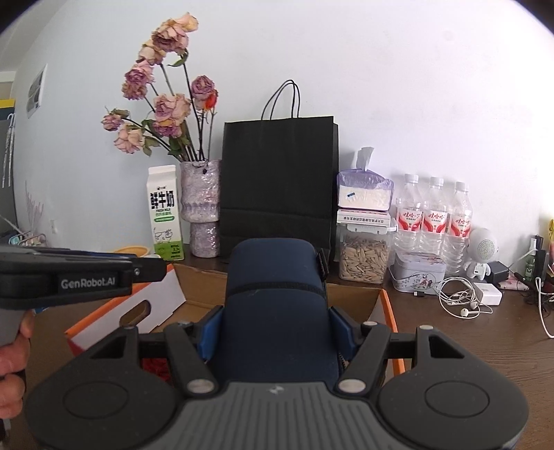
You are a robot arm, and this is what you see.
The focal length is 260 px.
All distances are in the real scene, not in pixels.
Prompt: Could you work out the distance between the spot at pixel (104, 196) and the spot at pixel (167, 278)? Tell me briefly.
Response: Best guess: 76.9 cm.

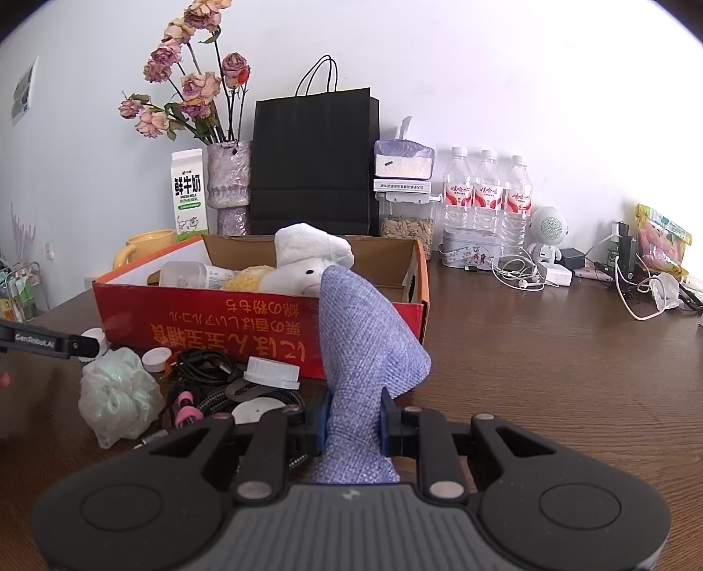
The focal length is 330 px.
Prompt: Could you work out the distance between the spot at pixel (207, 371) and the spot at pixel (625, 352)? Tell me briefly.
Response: Best guess: 43.4 cm.

